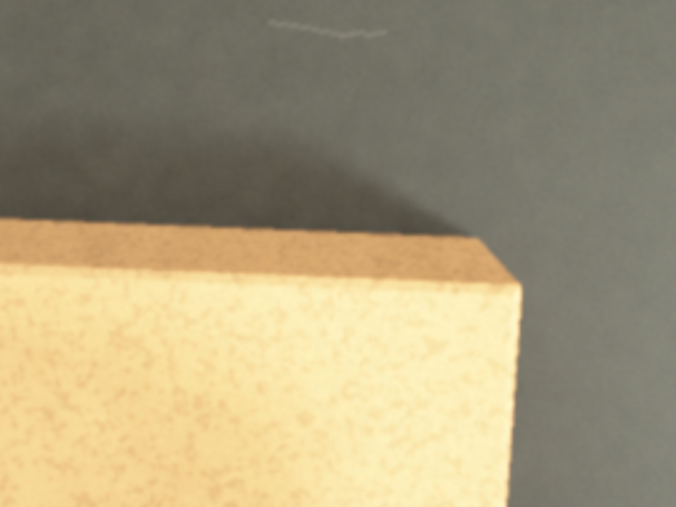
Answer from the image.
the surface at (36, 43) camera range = 0.133 m
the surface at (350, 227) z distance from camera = 0.139 m
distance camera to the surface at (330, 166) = 0.137 m
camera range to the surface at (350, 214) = 0.138 m
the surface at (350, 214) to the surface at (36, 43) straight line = 0.040 m
